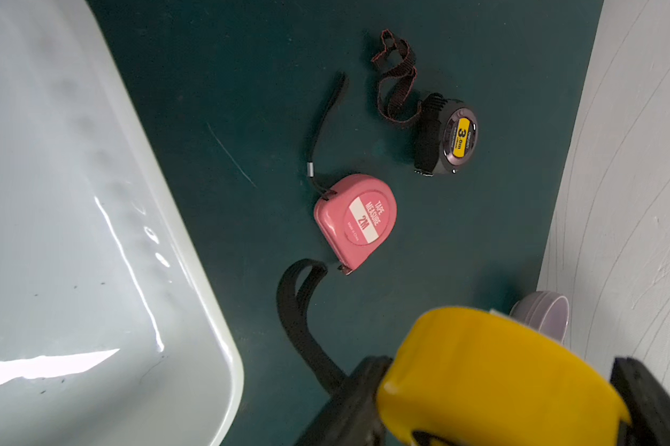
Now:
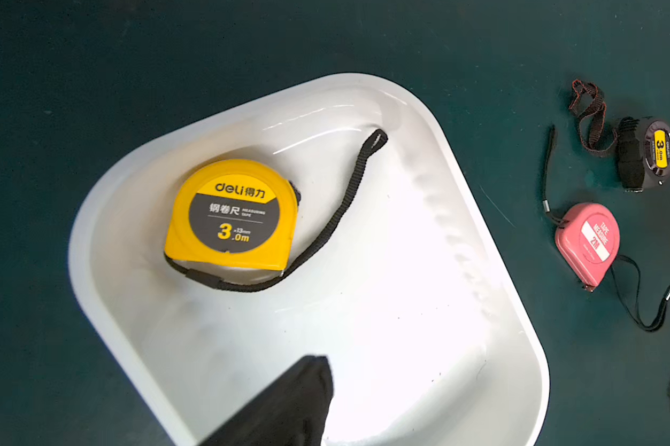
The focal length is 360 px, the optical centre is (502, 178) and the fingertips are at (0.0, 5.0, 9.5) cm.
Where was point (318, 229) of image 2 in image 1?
out of view
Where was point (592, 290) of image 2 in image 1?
[348, 273]
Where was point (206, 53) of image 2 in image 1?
out of view
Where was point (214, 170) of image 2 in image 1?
out of view
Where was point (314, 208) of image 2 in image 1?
out of view
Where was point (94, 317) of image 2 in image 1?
out of view
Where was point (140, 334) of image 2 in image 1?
out of view
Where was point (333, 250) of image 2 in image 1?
out of view
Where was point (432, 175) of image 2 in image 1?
[82, 84]
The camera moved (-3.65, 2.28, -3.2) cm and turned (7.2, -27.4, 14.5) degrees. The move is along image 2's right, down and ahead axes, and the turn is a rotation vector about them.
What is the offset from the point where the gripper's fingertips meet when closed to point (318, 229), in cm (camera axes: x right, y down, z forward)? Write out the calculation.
Match in image 1: out of view, so can't triangulate
Estimated depth ≈ 23.2 cm
Right of the camera ≈ -11.9 cm
Down from the camera ≈ 3.1 cm
Offset = (right, down, depth) - fingertips = (-11.9, 3.1, 23.2) - (0.0, 5.0, 9.5) = (-11.9, -1.9, 13.7) cm
Would closing now pinch that exact spot? no
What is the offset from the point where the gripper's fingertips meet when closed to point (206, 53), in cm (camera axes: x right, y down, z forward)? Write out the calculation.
Match in image 1: out of view, so can't triangulate
Estimated depth ≈ 21.0 cm
Right of the camera ≈ -17.3 cm
Down from the camera ≈ -6.8 cm
Offset = (right, down, depth) - fingertips = (-17.3, -6.8, 21.0) - (0.0, 5.0, 9.5) = (-17.3, -11.8, 11.5) cm
Would closing now pinch that exact spot? no
